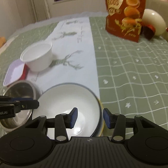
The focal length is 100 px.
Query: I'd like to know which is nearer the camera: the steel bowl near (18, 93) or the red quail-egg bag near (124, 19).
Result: The steel bowl
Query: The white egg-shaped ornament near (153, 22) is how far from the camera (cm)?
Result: 38.1 cm
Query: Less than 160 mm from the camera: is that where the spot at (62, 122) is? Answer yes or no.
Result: Yes
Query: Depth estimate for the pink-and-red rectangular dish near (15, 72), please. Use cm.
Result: 39.5 cm
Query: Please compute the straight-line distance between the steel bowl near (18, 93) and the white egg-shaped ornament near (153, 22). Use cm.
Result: 78.0 cm
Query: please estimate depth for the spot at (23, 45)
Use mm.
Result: 599 mm
